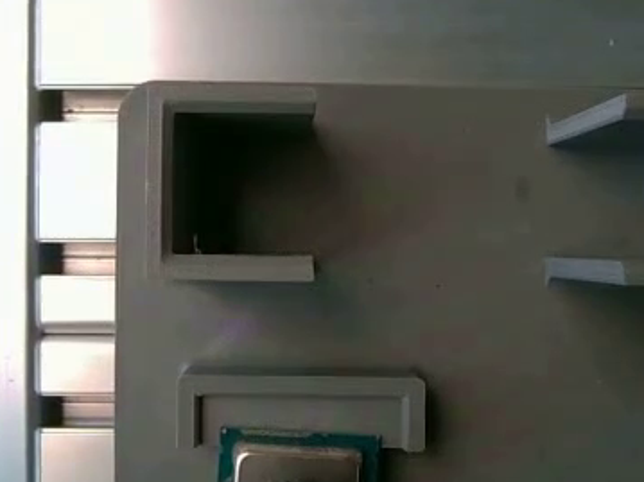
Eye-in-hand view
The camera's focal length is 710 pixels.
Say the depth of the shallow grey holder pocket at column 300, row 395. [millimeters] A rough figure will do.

169 mm

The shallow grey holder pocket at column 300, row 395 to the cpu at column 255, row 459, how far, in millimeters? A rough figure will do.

18 mm

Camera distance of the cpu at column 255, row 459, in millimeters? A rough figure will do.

163 mm

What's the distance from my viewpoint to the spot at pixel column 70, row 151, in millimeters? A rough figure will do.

180 mm

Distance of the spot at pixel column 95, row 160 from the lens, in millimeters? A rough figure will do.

181 mm

